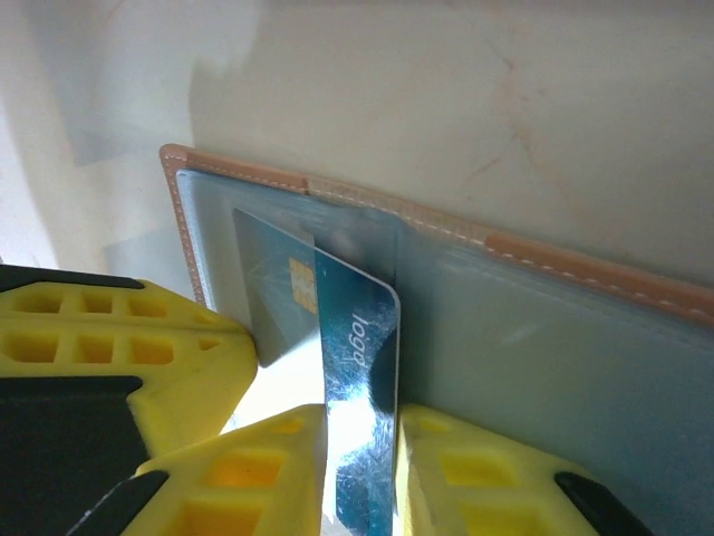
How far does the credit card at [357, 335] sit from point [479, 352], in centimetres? roughly 2.4 cm
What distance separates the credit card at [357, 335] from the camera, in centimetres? roughly 8.7 cm
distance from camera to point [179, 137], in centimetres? roughly 13.1 cm
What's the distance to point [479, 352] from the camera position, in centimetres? roughly 8.3 cm
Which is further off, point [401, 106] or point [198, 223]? point [198, 223]
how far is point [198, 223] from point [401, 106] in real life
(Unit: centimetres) roughly 7.5 cm
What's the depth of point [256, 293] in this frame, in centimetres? roughly 11.5 cm
